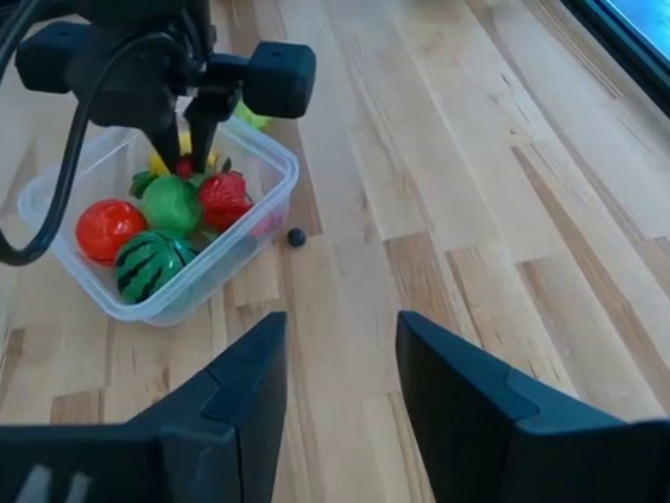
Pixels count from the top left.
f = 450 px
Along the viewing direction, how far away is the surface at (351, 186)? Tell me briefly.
In this image, the depth of the surface at (351, 186) is roughly 41.2 centimeters.
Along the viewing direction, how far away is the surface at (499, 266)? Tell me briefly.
In this image, the depth of the surface at (499, 266) is roughly 36.0 centimeters.
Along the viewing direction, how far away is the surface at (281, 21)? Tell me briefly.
In this image, the depth of the surface at (281, 21) is roughly 56.7 centimeters.
